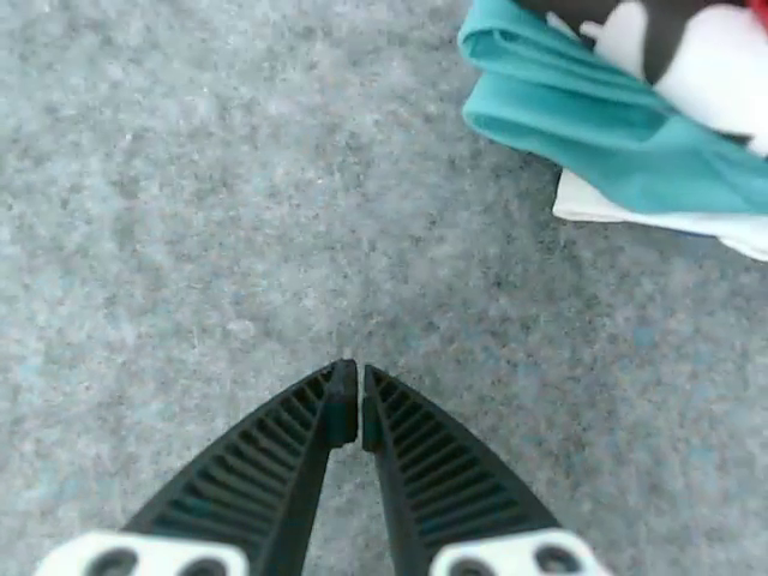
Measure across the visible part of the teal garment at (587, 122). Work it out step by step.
Actual size ≈ 6.7 cm
Opposite edges: (459, 45), (738, 213)
Size in pixels = √((738 - 459)² + (213 - 45)²) = 326 px
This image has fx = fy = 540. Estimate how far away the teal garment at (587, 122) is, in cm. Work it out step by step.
Distance from the camera = focal length · actual size / size in pixels = 540 · 6.7 / 326 = 11.1 cm
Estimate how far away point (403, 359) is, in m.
0.136
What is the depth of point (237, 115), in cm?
14.1
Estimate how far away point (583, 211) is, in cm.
12.8
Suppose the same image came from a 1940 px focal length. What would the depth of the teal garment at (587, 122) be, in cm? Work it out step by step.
Distance from the camera = focal length · actual size / size in pixels = 1940 · 6.7 / 326 = 39.9 cm
